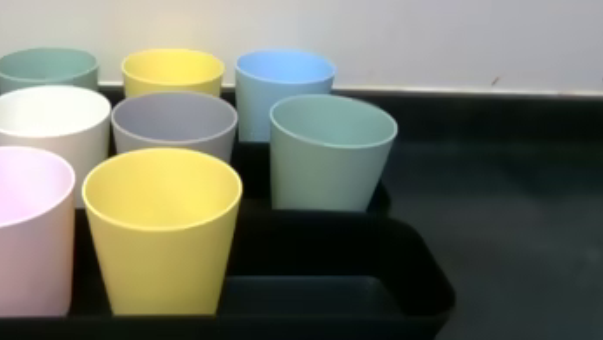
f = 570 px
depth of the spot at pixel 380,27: 49.5 centimetres
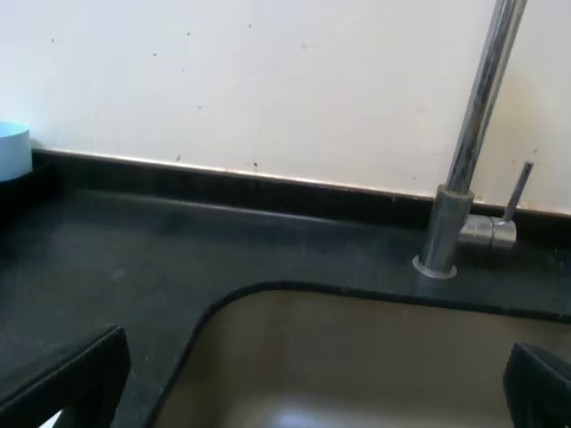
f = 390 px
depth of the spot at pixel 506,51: 32.6 centimetres
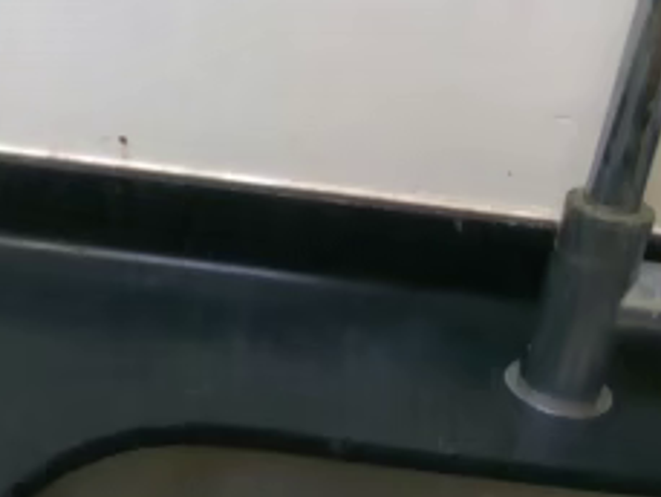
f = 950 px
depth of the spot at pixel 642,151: 38.7 centimetres
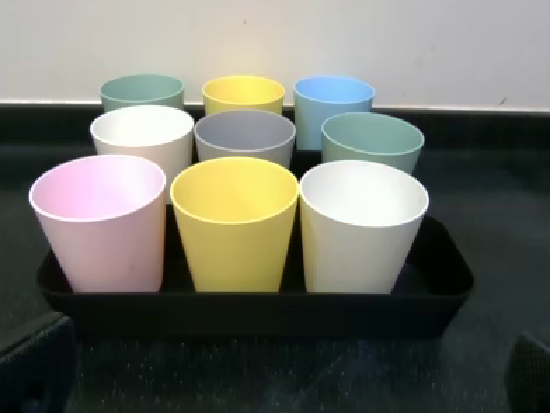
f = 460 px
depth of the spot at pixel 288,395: 24.8 centimetres
